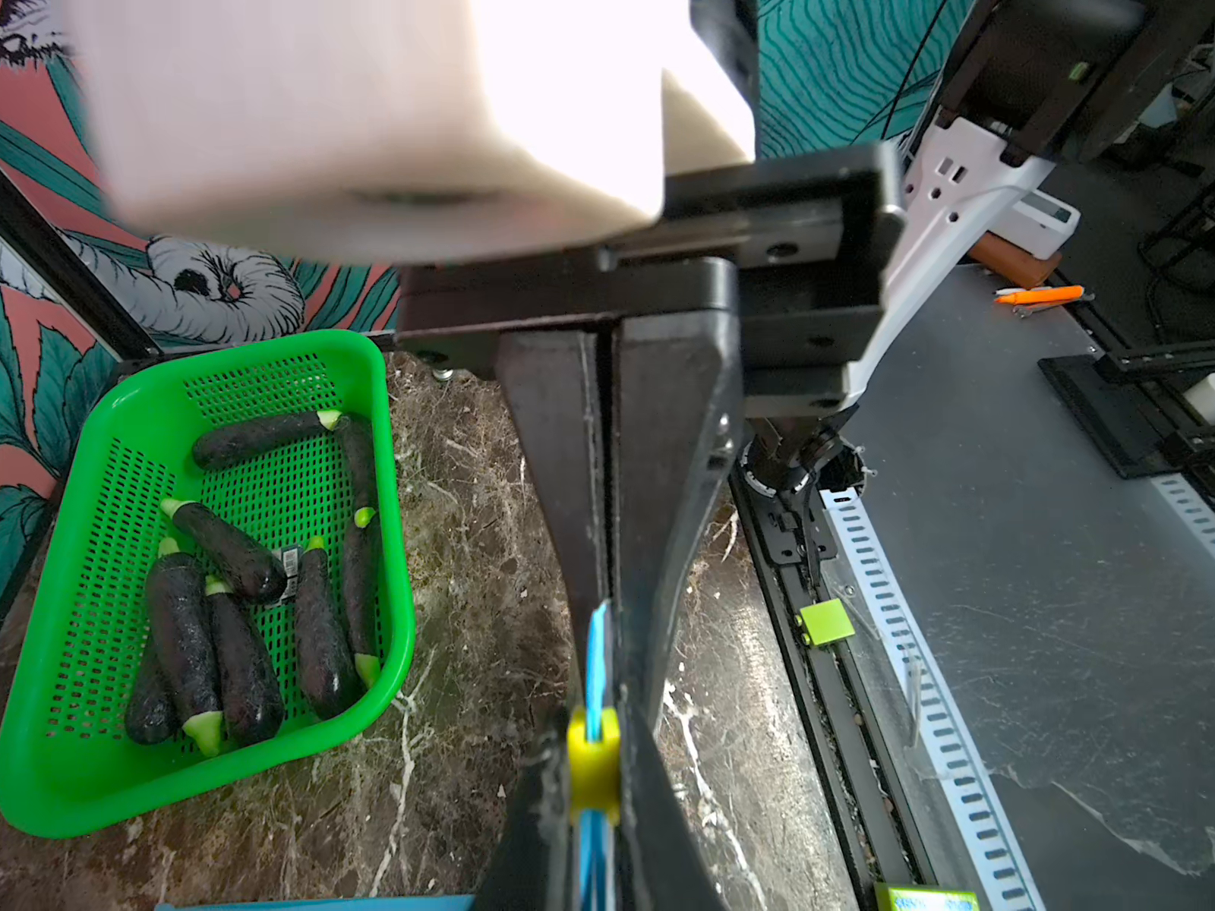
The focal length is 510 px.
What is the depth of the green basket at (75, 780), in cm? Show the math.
Real span ≈ 27.2 cm
Edges: (35, 602), (405, 559)
Span in pixels = √((405 − 35)² + (602 − 559)²) = 372 px
Distance = focal length × real span / span in pixels = 510 × 27.2 / 372 = 37.3 cm
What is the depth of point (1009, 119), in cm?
28.5
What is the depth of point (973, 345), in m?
0.67
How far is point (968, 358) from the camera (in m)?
0.66
